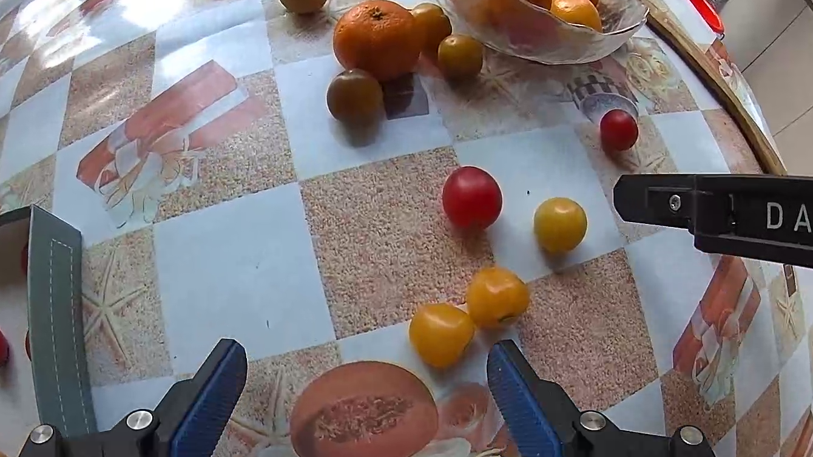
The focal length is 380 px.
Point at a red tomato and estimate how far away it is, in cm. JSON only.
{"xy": [471, 194], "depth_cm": 12.6}
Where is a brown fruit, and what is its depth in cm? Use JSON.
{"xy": [354, 96], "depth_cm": 13.9}
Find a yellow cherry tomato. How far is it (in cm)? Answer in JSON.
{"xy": [441, 331], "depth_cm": 11.6}
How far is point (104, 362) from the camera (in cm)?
12.6
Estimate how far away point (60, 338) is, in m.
0.11
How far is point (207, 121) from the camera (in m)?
0.15
